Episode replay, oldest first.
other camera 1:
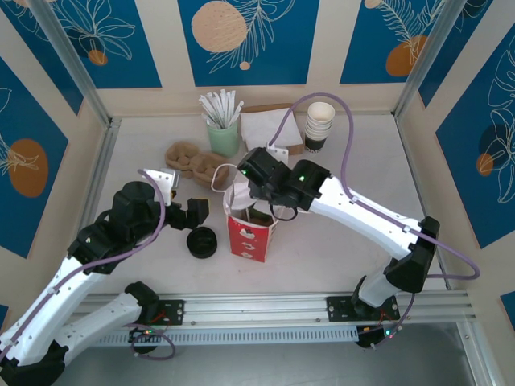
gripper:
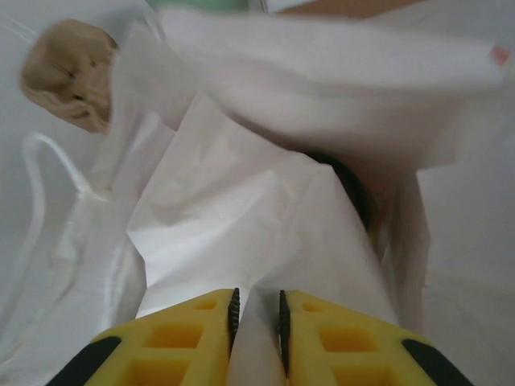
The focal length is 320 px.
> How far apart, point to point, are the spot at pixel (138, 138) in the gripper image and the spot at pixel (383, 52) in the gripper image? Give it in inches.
3.5in
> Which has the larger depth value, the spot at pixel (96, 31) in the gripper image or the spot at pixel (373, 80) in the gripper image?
the spot at pixel (96, 31) in the gripper image
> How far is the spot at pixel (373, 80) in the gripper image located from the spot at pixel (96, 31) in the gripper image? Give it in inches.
13.9in
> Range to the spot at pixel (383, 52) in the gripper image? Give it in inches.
3.6in
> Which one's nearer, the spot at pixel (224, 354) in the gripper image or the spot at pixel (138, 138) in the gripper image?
the spot at pixel (224, 354) in the gripper image
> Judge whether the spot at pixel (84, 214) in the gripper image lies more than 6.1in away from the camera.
nope
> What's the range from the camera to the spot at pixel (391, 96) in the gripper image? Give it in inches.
4.1in
